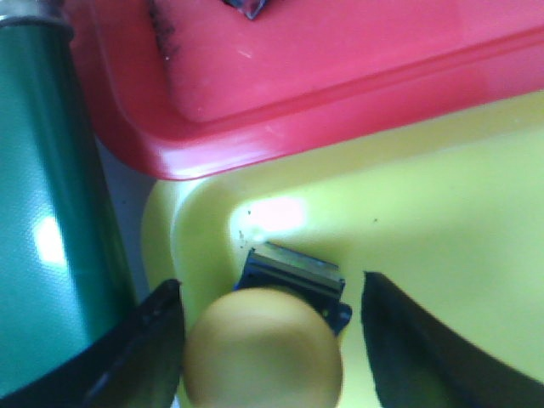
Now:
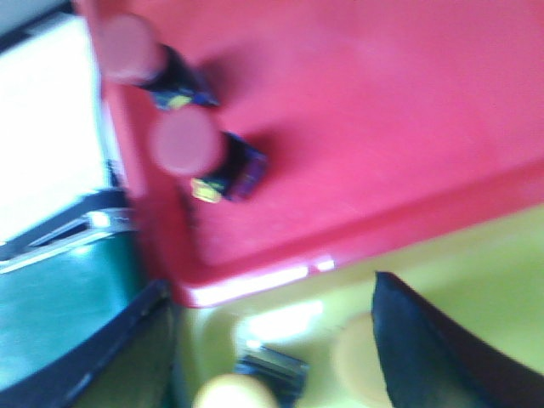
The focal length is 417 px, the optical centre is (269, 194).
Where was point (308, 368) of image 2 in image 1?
[337, 276]
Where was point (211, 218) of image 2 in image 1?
[200, 44]
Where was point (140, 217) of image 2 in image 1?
[80, 19]
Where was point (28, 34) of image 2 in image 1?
out of view
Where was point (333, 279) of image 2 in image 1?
[395, 148]
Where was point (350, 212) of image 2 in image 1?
[430, 47]
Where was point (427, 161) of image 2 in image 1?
out of view
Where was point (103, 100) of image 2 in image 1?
out of view
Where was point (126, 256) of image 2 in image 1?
[51, 64]
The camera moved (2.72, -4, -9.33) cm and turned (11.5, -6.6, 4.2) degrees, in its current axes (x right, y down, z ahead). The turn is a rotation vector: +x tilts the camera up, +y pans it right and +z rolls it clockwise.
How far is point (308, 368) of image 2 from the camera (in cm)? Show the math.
Match in image 1: (337, 276)
Lens distortion: small
Without the rotation = (337, 276) rotated by (-11.5, 6.6, -4.2) degrees = (403, 364)
Disparity in x = 403 - 308 = 95 px
Pixels from centre = 403 - 269 = 134 px
Depth = (focal length * move right - pixels from centre * move ahead) / disparity = (417 * 2.72 - 134 * (-9.33)) / 95 = (1134.24 - (-1250.22)) / 95 = 2384.46 / 95 = 25.1 cm
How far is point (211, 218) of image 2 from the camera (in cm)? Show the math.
Match in image 1: (200, 44)
Lens distortion: small
Without the rotation = (200, 44) rotated by (-11.5, 6.6, -4.2) degrees = (244, 138)
Disparity in y = 138 - 218 = -80 px
Pixels from centre = 138 - 194 = -56 px
Depth = (focal length * move down - pixels from centre * move ahead) / disparity = (417 * (-4) - (-56) * (-9.33)) / (-80) = (-1668 - 522.48) / (-80) = -2190.48 / (-80) = 27.4 cm
